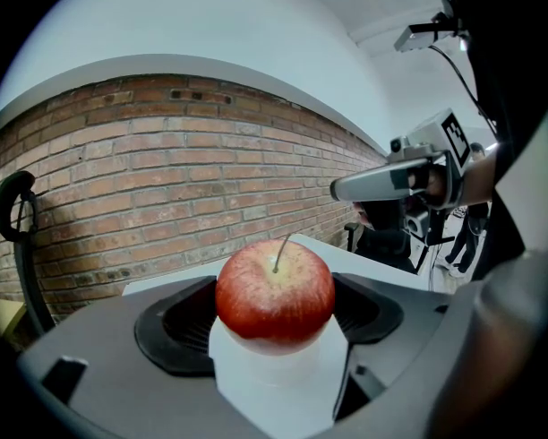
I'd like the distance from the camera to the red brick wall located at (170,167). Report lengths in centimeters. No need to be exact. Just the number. 35
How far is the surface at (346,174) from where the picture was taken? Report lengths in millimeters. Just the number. 965
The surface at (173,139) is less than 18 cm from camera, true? no
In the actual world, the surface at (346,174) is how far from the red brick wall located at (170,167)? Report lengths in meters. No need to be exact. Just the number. 1.11
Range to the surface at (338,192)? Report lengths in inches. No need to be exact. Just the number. 5
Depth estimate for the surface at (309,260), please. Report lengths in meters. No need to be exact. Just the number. 0.07
